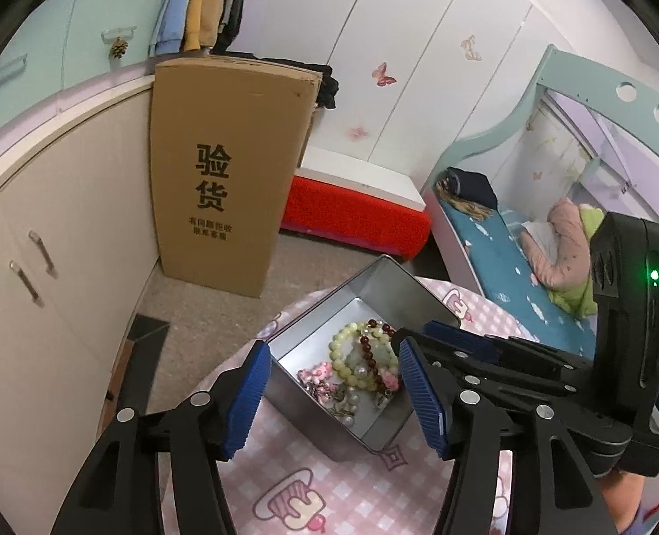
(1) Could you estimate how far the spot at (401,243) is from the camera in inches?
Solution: 54.6 in.
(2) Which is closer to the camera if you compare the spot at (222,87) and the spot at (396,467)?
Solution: The spot at (396,467).
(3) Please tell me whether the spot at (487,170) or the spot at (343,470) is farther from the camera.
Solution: The spot at (487,170).
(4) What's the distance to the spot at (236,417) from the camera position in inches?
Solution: 2.8 in.
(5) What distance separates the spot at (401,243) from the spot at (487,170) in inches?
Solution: 30.6 in.
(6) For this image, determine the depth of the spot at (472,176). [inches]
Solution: 50.4 in.
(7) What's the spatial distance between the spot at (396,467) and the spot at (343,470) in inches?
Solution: 1.9 in.
